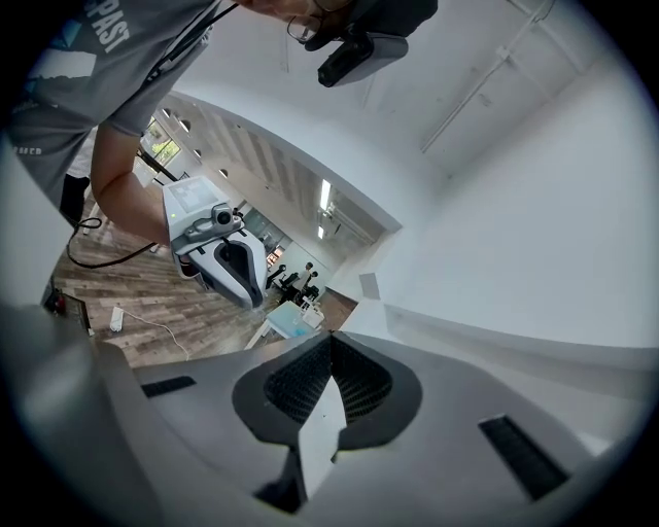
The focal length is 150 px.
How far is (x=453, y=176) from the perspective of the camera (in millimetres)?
1339

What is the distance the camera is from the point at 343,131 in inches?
52.24

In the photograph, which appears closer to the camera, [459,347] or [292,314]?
[459,347]

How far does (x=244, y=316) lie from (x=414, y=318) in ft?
8.994

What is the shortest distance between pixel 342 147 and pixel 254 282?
1.583 metres

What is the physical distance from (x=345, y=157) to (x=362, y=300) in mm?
1324

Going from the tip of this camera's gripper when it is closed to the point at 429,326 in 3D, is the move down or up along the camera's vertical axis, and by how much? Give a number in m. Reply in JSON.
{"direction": "down", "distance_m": 0.302}

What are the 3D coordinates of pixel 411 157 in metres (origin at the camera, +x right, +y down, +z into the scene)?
(0.833, -1.087, 1.379)

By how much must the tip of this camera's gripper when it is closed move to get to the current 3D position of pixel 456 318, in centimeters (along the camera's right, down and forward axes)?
(43.7, 15.2, 33.1)

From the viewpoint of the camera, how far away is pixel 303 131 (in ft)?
4.186

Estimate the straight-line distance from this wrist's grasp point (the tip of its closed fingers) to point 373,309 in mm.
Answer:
1067

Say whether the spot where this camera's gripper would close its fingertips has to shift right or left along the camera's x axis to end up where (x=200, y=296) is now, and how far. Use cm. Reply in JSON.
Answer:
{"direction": "left", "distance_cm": 196.5}

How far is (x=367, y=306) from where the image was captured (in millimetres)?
1219

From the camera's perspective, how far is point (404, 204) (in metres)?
1.279

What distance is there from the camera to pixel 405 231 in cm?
115.4

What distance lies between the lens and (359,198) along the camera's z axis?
4.366 ft

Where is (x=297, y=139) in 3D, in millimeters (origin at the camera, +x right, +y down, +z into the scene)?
(-347, -1159, 1254)

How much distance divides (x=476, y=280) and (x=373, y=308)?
0.742 meters

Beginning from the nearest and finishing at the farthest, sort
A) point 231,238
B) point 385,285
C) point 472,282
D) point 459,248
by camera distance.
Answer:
point 231,238 < point 472,282 < point 459,248 < point 385,285

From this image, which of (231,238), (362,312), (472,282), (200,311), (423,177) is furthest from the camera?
(200,311)

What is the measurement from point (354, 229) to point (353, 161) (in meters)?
2.168

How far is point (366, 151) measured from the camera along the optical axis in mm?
1317

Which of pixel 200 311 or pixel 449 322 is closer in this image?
pixel 449 322

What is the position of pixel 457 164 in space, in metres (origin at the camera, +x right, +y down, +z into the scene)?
(1.338, -1.029, 1.241)

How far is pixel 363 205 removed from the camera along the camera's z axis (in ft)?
4.540

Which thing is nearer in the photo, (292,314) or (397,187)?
(397,187)

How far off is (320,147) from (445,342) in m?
1.703
